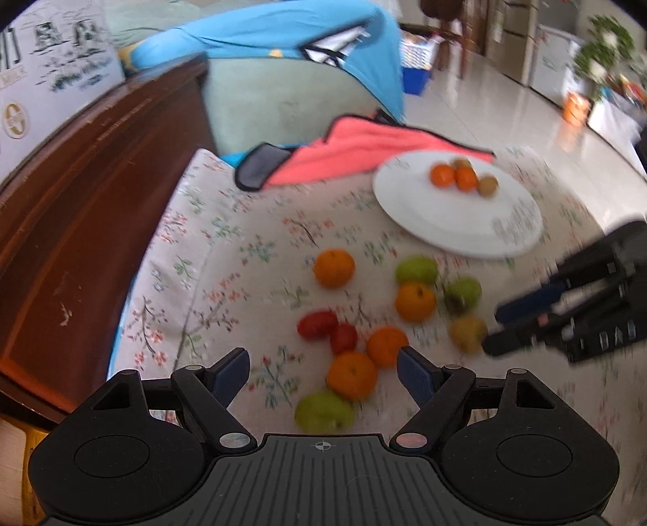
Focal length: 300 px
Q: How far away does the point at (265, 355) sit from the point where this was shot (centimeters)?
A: 21.9 cm
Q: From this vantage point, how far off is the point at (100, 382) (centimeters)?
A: 18.7 cm
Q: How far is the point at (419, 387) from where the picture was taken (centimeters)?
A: 10.6 cm
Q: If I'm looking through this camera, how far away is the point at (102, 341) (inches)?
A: 7.7 in
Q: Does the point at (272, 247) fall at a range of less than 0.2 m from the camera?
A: no
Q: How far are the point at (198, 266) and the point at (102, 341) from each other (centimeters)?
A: 12.3 cm
